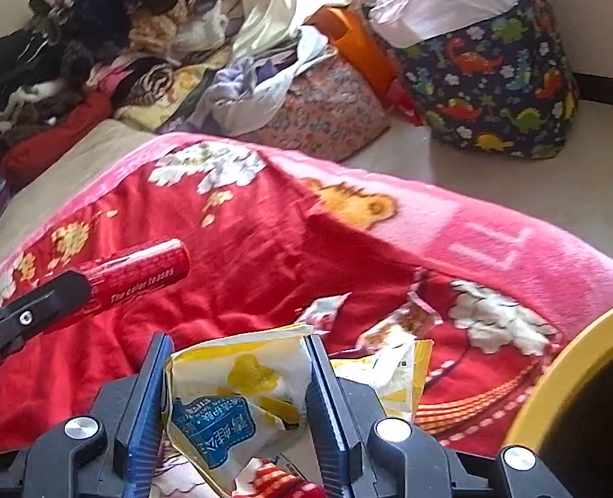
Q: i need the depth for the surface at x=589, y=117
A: Around 44.2 in.
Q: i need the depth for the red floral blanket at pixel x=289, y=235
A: Around 15.3 in.
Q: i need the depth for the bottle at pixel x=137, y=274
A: Around 8.2 in.
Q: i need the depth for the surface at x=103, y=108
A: Around 60.4 in.
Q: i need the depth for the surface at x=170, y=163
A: Around 27.2 in.
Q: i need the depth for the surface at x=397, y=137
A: Around 58.4 in.
